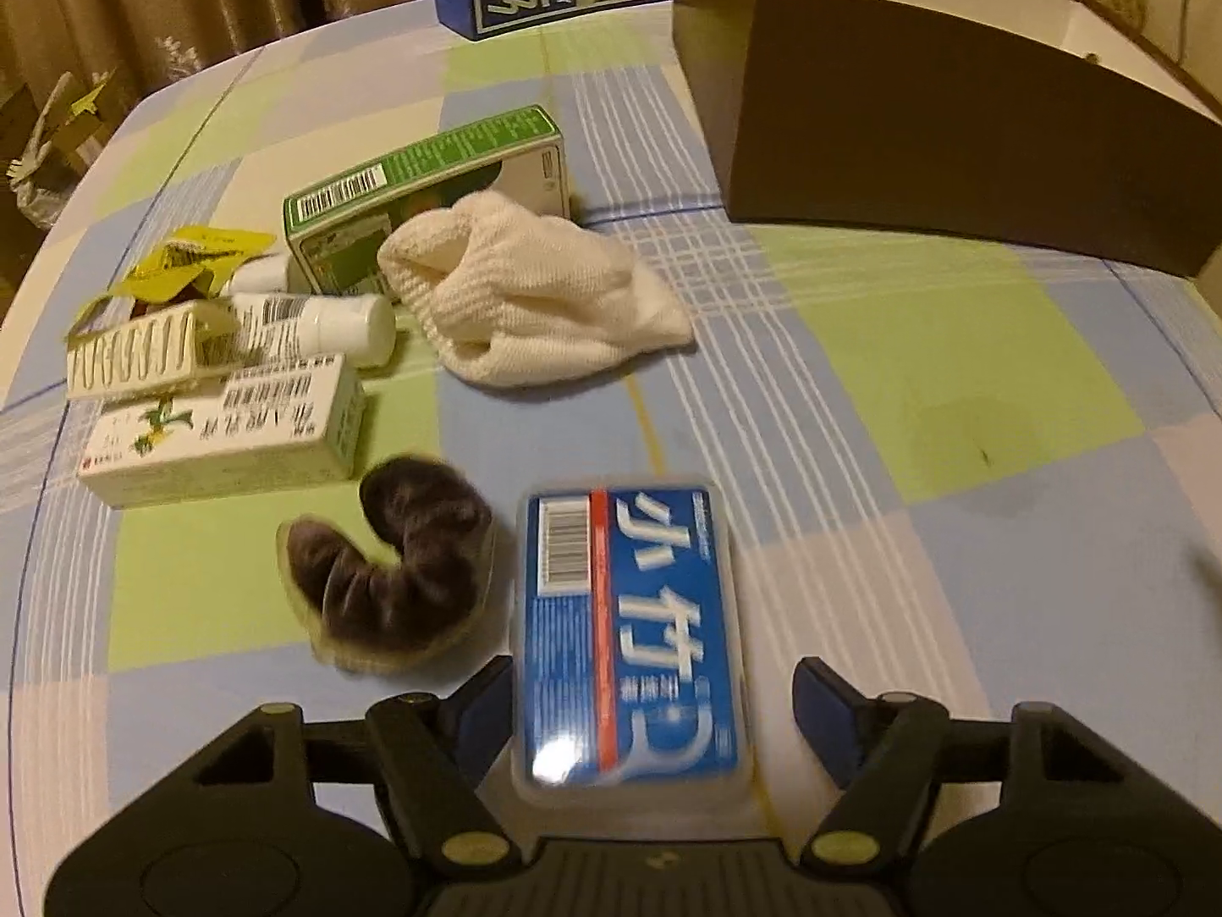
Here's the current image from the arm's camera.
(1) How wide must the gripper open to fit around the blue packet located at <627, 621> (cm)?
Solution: 5cm
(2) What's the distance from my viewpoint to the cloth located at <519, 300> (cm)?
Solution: 20cm
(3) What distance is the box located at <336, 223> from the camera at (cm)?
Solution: 20cm
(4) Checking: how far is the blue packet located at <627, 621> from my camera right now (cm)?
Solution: 15cm
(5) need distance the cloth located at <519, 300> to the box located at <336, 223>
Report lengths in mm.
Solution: 86mm
